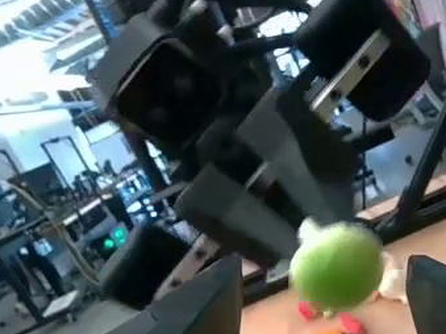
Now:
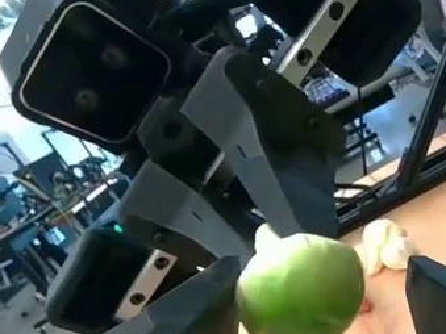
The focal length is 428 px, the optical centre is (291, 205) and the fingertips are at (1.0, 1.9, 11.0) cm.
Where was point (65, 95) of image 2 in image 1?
[142, 109]
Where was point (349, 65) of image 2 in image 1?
[367, 105]
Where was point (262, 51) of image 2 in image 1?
[303, 89]
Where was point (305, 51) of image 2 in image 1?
[336, 92]
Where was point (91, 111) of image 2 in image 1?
[161, 123]
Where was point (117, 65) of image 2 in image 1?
[185, 89]
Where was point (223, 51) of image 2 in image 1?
[274, 88]
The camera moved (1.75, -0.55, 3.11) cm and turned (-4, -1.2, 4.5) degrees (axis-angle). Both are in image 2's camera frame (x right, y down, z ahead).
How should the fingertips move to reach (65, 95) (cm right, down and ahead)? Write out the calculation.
In image 1: (142, 109)
Lens distortion: small
With the camera's turn undone = (142, 109) rotated by (4, 1.2, -4.5) degrees = (141, 90)
Shift in x = 141 - 65 = 76 px
Pixels from centre = 141 - 291 = -150 px
Depth = (focal length × move right - pixels from centre × move ahead) / shift = (428 × 1.75 - (-150) × 3.11) / 76 = (749 - (-466.5)) / 76 = 1215.5 / 76 = 16.0 cm
Right of the camera = (x - centre x) × depth / focal length = (65 - 291) × 16.0 / 428 = -8.4 cm
Down from the camera = (y - centre y) × depth / focal length = (95 - 205) × 16.0 / 428 = -4.1 cm
From the fingertips = (right, down, depth) - fingertips = (-8.4, -4.1, 16.0) - (1.0, 1.9, 11.0) = (-9.4, -6.0, 5.0) cm
Between the fingers? no
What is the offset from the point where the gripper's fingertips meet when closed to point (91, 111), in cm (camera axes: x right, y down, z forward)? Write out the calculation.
In image 1: (161, 123)
Lens distortion: small
With the camera's turn undone = (161, 123) rotated by (4, 1.2, -4.5) degrees = (162, 102)
Shift in x = 162 - 91 = 71 px
Pixels from centre = 162 - 291 = -129 px
Depth = (focal length × move right - pixels from centre × move ahead) / shift = (428 × 1.75 - (-129) × 3.11) / 71 = (749 - (-401.19)) / 71 = 1150.19 / 71 = 16.2 cm
Right of the camera = (x - centre x) × depth / focal length = (91 - 291) × 16.2 / 428 = -7.6 cm
Down from the camera = (y - centre y) × depth / focal length = (111 - 205) × 16.2 / 428 = -3.6 cm
From the fingertips = (right, down, depth) - fingertips = (-7.6, -3.6, 16.2) - (1.0, 1.9, 11.0) = (-8.6, -5.5, 5.2) cm
Between the fingers? no
